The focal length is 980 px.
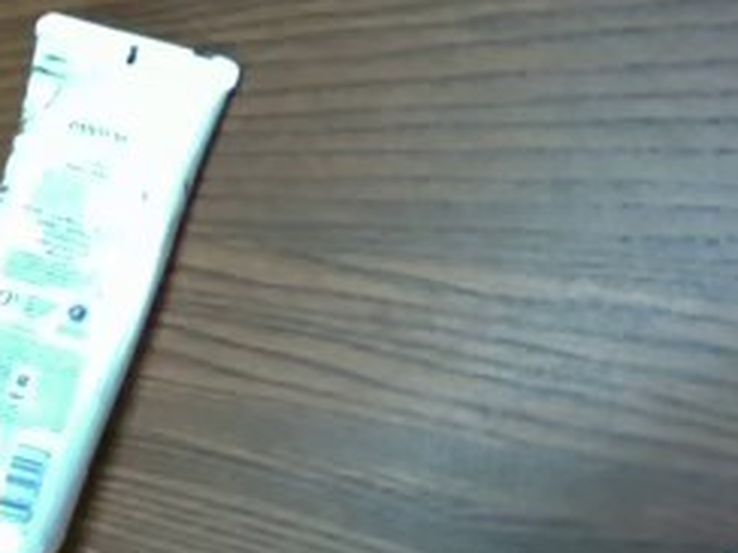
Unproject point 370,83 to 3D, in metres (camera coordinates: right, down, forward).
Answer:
(0.000, -0.067, 0.343)

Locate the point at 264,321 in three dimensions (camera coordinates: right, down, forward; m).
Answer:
(-0.037, 0.016, 0.343)

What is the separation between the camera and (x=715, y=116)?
0.316 metres

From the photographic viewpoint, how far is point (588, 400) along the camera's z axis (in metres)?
0.316

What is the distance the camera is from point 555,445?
1.039ft

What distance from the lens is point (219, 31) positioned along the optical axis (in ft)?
1.178

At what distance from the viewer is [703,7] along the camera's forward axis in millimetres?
320

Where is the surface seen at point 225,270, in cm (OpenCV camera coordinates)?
(-5.2, -0.2, 34.8)

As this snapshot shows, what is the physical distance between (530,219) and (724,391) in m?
0.076

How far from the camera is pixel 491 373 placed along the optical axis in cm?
32.3

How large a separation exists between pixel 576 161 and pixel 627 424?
0.083 metres

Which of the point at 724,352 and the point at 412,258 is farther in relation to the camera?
the point at 412,258

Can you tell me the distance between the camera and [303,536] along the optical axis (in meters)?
0.332

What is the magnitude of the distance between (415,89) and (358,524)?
0.483 ft

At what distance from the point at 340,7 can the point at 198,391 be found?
0.478ft

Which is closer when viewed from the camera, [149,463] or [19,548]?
[19,548]

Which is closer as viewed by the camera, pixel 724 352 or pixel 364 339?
pixel 724 352

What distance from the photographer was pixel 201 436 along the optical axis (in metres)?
0.344

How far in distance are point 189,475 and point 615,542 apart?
140 millimetres

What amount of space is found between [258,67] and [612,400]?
0.542 ft

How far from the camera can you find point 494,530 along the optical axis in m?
0.318
